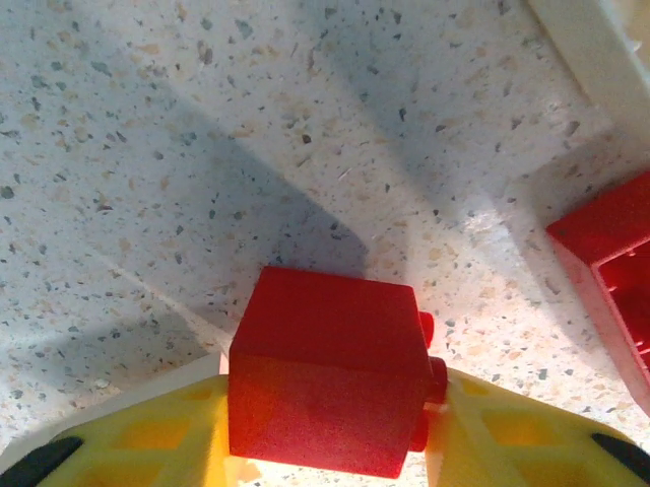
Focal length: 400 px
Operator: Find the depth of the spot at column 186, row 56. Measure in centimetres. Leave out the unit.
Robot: 8.4
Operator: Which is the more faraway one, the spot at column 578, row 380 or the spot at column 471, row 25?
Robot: spot at column 578, row 380
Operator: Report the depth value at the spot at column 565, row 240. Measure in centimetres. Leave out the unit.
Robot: 8.5
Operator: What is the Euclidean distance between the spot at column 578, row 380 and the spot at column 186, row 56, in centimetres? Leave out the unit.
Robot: 13.5
